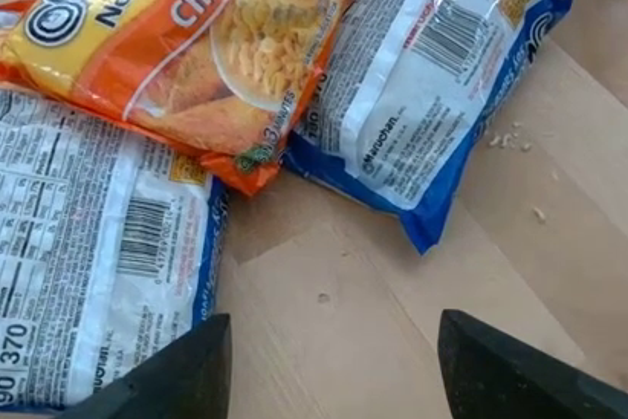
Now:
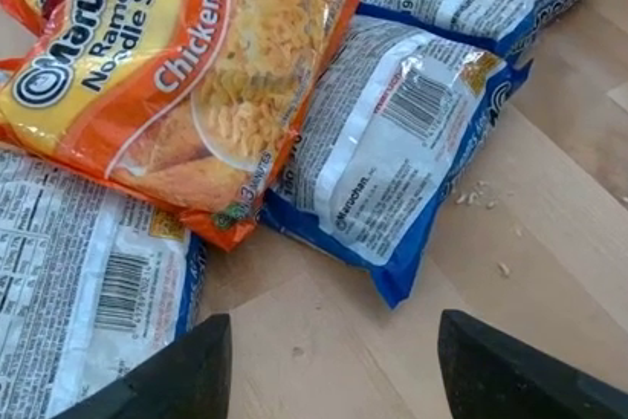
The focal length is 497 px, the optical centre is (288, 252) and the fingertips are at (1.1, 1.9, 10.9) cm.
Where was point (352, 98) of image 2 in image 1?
[380, 32]
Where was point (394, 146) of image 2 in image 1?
[426, 83]
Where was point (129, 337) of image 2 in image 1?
[151, 282]
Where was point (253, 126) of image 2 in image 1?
[276, 63]
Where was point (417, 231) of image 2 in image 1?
[448, 174]
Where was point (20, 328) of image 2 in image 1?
[43, 272]
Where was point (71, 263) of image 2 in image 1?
[91, 208]
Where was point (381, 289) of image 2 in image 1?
[410, 235]
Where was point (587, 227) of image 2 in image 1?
out of view
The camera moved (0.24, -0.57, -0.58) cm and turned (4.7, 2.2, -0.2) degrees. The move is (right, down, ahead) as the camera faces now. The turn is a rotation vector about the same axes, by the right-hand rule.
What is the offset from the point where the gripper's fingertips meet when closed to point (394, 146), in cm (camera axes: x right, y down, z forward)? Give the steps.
Match in image 1: (426, 83)
Lens distortion: small
Corrected for the turn = (426, 83) rotated by (-4.7, -2.2, 0.2) degrees = (403, 129)
Disparity in y = 129 - 146 = -17 px
Pixels from centre = 129 - 252 = -123 px
Depth = (focal length * move down - pixels from centre * move ahead) / disparity = (497 * (-0.57) - (-123) * (-0.58)) / (-17) = (-283.29 - 71.34) / (-17) = -354.63 / (-17) = 20.9 cm
Right of the camera = (x - centre x) * depth / focal length = (394 - 288) * 20.9 / 497 = 4.5 cm
Down from the camera = (y - centre y) * depth / focal length = (146 - 252) * 20.9 / 497 = -4.5 cm
Offset = (right, down, depth) - fingertips = (4.5, -4.5, 20.9) - (1.1, 1.9, 10.9) = (3.4, -6.4, 10.0) cm
If I closed now, would that point be between the fingertips? no
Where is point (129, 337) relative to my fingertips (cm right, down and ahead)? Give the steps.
Match in image 1: (151, 282)
Lens distortion: small
Corrected for the turn = (151, 282) rotated by (-4.7, -2.2, 0.2) degrees = (129, 323)
Disparity in y = 323 - 337 = -14 px
Pixels from centre = 323 - 252 = 71 px
Depth = (focal length * move down - pixels from centre * move ahead) / disparity = (497 * (-0.57) - 71 * (-0.58)) / (-14) = (-283.29 - (-41.18)) / (-14) = -242.11 / (-14) = 17.3 cm
Right of the camera = (x - centre x) * depth / focal length = (129 - 288) * 17.3 / 497 = -5.5 cm
Down from the camera = (y - centre y) * depth / focal length = (337 - 252) * 17.3 / 497 = 3.0 cm
Offset = (right, down, depth) - fingertips = (-5.5, 3.0, 17.3) - (1.1, 1.9, 10.9) = (-6.6, 1.1, 6.4) cm
If I closed now, would that point be between the fingertips? no
